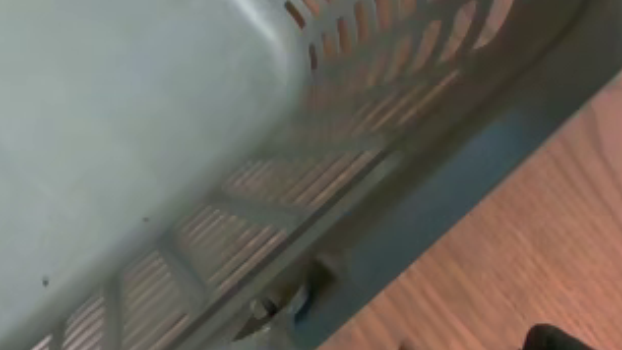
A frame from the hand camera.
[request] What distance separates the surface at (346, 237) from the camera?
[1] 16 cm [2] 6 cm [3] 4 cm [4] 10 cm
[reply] 1
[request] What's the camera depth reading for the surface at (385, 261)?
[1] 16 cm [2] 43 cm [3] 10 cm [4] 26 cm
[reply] 1
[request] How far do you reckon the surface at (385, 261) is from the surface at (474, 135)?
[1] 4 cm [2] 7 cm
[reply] 1
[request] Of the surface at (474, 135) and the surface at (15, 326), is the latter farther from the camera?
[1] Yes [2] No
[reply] 1
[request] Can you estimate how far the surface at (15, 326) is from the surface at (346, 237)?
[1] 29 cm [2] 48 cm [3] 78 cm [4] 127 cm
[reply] 1
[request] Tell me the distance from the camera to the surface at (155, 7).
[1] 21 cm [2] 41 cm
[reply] 2
